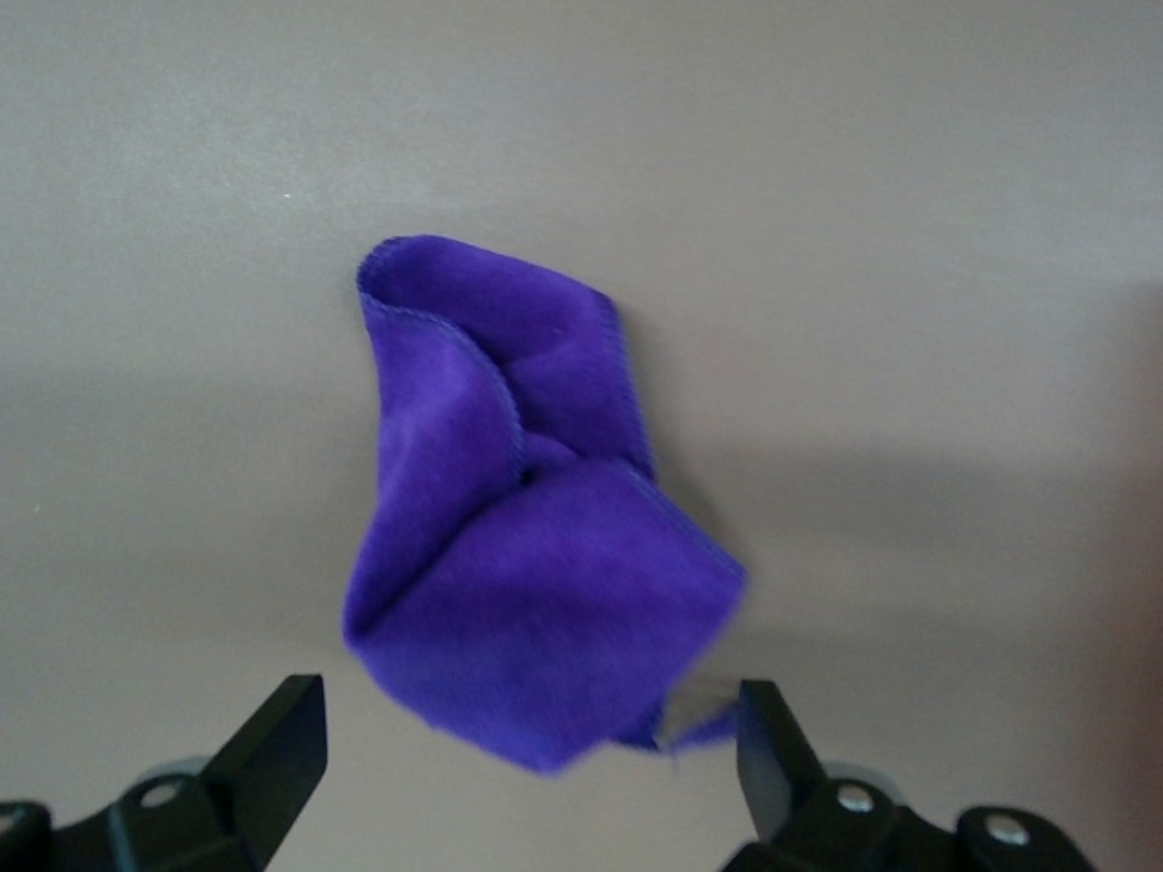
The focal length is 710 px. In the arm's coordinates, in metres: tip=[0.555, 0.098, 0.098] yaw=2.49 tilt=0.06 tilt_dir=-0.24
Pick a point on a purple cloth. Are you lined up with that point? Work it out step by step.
Purple cloth: pixel (535, 594)
Spot straight below the gripper: (559, 603)
Offset right in the picture ≈ -0.007 m
Offset up in the picture ≈ 0.003 m
Picture right, in the arm's axes = (cos(yaw), sin(yaw)) = (cos(2.49), sin(2.49)) = (-0.795, 0.606)
Picture up, in the arm's axes = (-sin(yaw), cos(yaw)) = (-0.606, -0.795)
Move = offset right × picture right + offset up × picture up = -0.007 × (-0.795, 0.606) + 0.003 × (-0.606, -0.795) = (0.004, -0.007) m
Goal = tip + move = (0.555, 0.098) + (0.004, -0.007) = (0.559, 0.091) m
Distance to move = √(0.004² + (-0.007)²) = 0.008 m
Lined up (within 0.02 m)? 0.008 < 0.02, so yes
